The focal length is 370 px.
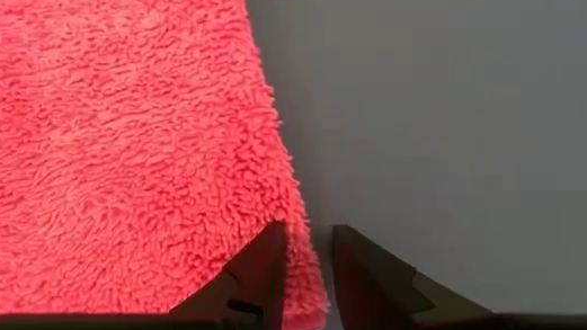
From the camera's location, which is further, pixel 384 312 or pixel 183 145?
pixel 183 145

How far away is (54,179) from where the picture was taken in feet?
0.36

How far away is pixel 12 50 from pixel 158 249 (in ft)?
0.27

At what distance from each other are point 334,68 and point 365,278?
0.07 meters

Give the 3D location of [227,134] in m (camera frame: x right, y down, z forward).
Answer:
(-0.020, -0.009, 0.109)

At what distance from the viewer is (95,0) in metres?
0.11

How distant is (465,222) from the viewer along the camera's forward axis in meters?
0.11

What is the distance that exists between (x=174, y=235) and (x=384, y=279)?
6.4cm

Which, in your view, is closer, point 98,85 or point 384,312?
point 384,312

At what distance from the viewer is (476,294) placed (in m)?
0.11

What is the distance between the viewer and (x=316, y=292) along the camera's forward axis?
10.4 cm

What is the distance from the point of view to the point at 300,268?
4.07 inches

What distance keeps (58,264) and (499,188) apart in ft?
0.45

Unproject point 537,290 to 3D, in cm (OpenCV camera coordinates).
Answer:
(7.3, 3.7, 11.2)

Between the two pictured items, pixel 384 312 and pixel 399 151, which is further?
pixel 399 151

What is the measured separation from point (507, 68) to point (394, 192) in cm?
5.4

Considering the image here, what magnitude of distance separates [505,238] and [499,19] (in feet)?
0.23

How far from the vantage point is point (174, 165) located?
10.9cm

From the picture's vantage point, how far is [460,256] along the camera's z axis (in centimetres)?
11.2

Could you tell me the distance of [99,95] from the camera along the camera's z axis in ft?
0.36

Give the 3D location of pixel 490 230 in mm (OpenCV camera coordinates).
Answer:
(59, 20, 113)
